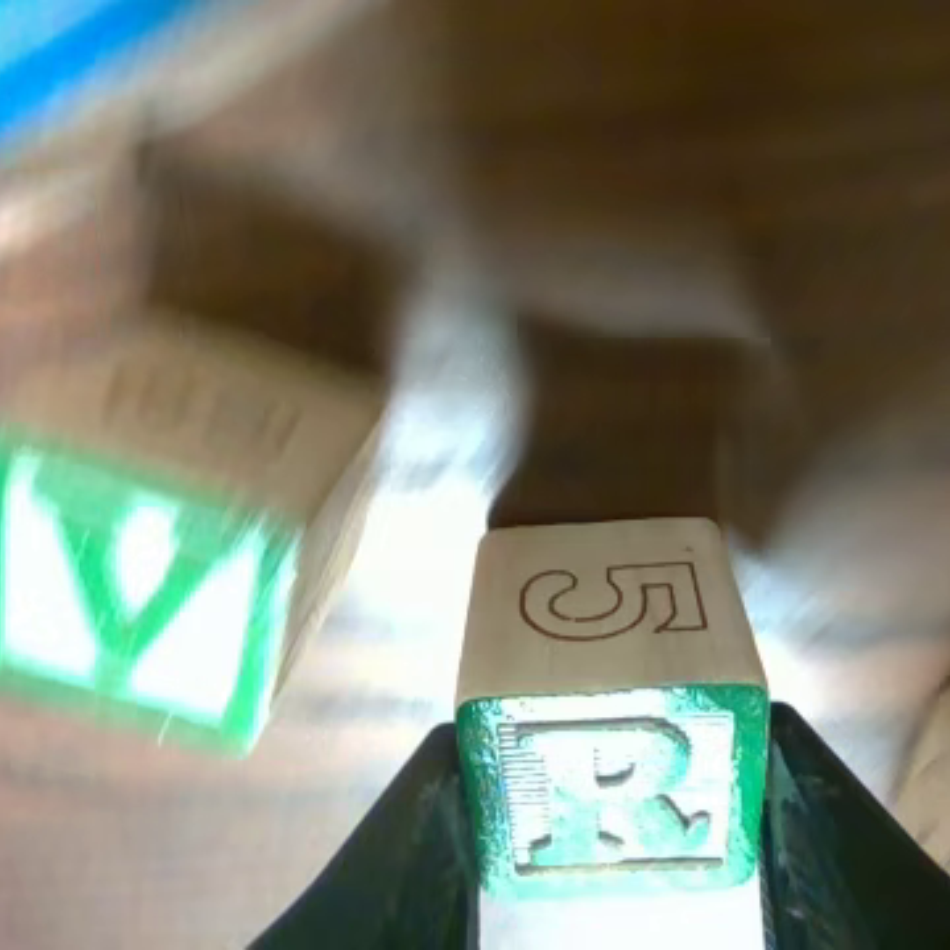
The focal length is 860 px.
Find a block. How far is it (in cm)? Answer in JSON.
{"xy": [610, 695], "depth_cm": 8.2}
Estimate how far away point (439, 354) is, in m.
0.099
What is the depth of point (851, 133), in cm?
8.5
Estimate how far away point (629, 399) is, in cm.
10.0
